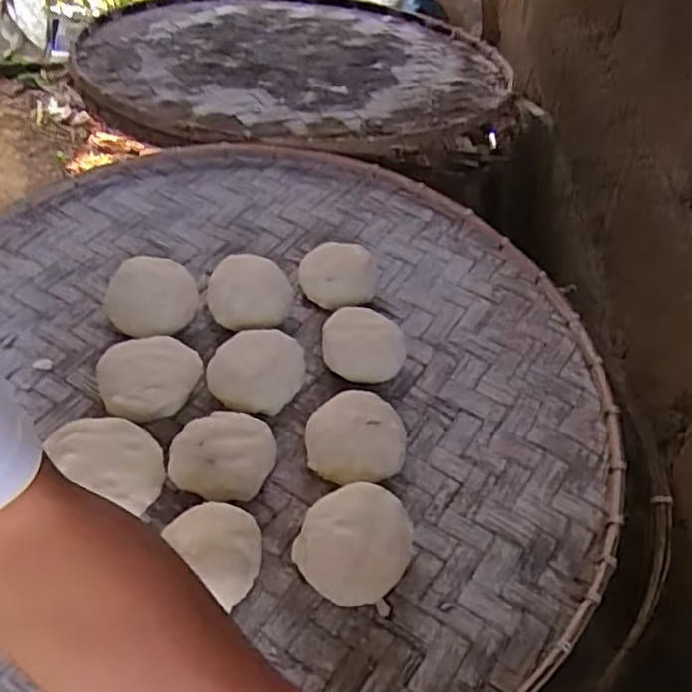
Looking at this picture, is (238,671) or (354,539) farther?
(354,539)

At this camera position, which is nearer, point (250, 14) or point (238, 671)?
point (238, 671)

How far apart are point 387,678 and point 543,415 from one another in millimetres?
300

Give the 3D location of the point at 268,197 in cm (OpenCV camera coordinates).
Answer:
(-9.3, -17.9, 83.3)

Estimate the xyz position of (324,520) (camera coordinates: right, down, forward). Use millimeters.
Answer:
(-17, 136, 541)

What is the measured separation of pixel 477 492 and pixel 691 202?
0.338 meters

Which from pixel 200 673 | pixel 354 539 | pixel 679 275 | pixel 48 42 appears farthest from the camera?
pixel 48 42

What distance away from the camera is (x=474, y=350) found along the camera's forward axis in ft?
2.414

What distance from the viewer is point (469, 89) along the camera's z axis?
106.2 centimetres

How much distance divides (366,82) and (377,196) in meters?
0.261

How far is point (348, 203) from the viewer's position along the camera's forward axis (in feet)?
2.761

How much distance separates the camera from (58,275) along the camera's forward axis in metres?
0.741

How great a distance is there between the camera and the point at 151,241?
78.0cm

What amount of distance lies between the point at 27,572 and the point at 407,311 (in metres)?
0.509

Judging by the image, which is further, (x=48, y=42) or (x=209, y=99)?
(x=48, y=42)

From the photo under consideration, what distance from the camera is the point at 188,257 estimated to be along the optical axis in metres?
0.769

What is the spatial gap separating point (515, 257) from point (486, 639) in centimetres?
44.4

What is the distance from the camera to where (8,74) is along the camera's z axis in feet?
6.278

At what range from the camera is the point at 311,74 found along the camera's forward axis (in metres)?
1.021

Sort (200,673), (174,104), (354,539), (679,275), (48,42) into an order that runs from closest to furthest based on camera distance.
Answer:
(200,673)
(354,539)
(679,275)
(174,104)
(48,42)

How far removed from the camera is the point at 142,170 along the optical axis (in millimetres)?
829

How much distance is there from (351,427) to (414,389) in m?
0.114

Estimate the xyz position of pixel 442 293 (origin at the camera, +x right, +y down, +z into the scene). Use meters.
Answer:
(0.109, -0.059, 0.777)
